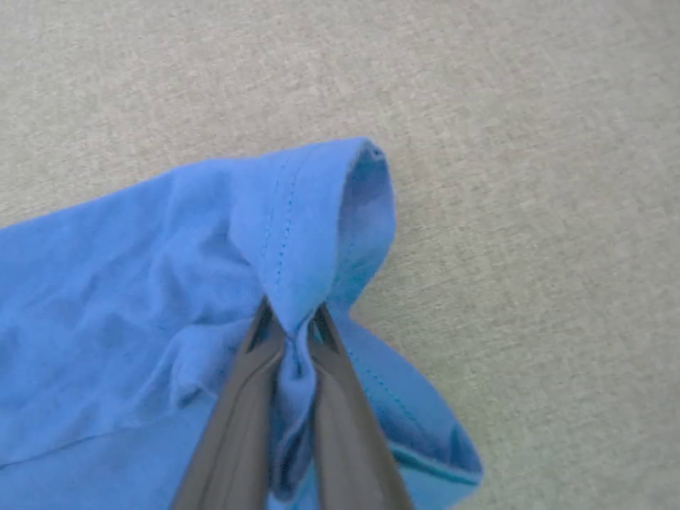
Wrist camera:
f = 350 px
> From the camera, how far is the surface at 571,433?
123 mm
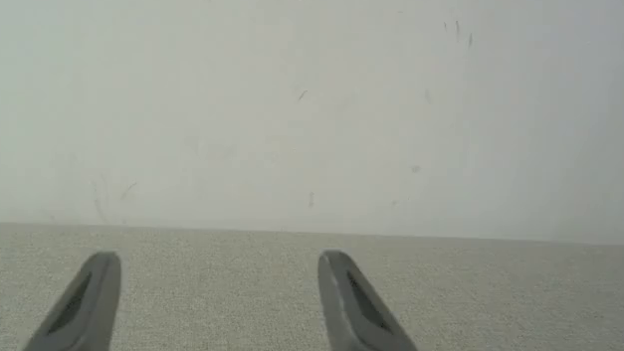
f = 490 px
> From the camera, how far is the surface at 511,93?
608 mm
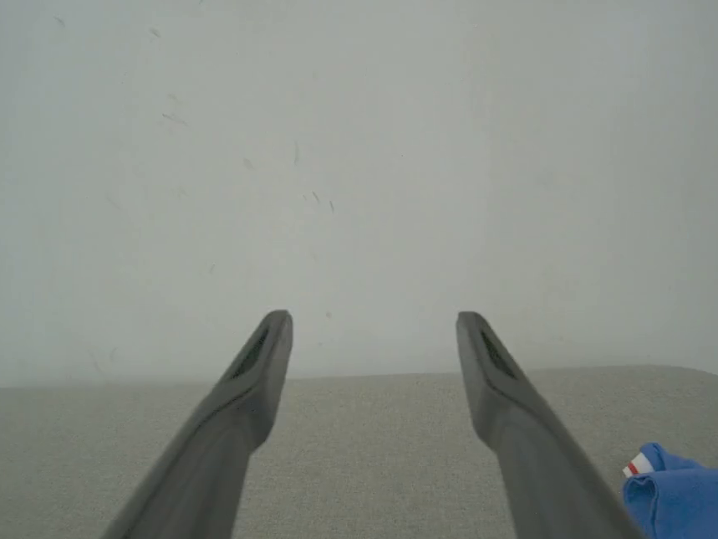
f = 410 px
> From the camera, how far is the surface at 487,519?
270 mm
